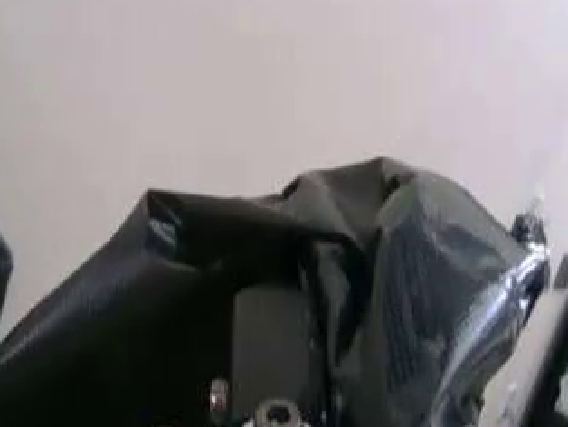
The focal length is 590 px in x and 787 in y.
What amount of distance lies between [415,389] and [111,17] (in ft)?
1.474

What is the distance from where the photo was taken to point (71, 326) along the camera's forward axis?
0.404ft

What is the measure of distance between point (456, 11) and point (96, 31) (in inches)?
24.01

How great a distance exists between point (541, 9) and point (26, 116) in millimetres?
999

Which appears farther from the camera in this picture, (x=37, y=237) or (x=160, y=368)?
(x=37, y=237)

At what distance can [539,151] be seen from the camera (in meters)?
1.378

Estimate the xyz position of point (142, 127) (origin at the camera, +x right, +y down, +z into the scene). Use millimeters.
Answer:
(-133, -60, 546)

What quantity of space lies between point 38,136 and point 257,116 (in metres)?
0.256

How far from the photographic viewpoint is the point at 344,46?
2.433 ft

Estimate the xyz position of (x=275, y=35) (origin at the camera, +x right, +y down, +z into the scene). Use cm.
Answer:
(-0.9, -14.3, 64.5)

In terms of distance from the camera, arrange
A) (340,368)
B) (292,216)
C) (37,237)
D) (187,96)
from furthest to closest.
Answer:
(187,96) → (37,237) → (292,216) → (340,368)

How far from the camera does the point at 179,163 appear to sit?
0.593 m

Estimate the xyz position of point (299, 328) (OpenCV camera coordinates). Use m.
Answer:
(0.003, 0.017, 0.113)

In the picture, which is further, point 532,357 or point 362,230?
point 532,357

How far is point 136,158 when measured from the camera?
550mm

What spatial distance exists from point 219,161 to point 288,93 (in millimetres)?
110

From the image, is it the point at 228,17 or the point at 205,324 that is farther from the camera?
the point at 228,17

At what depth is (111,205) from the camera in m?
0.544

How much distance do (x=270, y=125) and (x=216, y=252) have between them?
0.555 m

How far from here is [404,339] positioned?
104 millimetres

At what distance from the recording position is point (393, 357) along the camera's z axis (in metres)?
0.102

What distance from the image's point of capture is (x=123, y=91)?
0.520m

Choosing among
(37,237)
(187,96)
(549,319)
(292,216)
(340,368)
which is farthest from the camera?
(549,319)
